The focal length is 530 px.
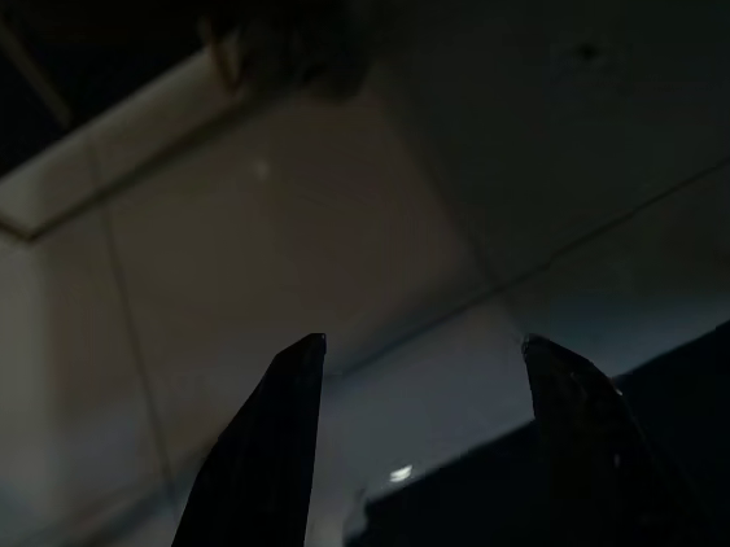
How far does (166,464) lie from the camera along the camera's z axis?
0.751 m

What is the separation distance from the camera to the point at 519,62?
800mm

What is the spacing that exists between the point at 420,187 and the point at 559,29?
33.2 centimetres

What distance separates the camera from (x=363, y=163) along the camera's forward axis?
0.813m

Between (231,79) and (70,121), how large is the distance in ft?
1.057

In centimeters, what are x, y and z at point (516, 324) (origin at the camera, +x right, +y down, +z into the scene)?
(18.6, 6.2, 64.2)

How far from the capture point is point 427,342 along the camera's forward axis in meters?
0.677

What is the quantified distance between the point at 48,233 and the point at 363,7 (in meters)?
0.676

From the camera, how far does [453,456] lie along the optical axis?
59.1cm

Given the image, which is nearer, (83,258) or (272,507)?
(272,507)

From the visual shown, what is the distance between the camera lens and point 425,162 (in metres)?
0.790

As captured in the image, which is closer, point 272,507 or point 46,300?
point 272,507

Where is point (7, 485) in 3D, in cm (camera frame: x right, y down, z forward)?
(-53.5, 31.8, 82.0)

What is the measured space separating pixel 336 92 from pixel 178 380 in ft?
1.675

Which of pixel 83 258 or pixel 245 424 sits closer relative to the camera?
pixel 245 424

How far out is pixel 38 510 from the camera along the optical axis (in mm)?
790

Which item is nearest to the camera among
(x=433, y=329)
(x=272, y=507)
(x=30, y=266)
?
(x=272, y=507)

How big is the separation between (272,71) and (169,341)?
1.561 ft

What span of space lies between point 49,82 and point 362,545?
0.932 metres

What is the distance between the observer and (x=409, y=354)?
0.678 metres

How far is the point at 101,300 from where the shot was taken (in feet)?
2.863

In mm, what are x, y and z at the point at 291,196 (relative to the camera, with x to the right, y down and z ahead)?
(-114, -121, 831)

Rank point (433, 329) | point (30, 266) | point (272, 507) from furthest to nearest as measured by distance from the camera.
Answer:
point (30, 266), point (433, 329), point (272, 507)
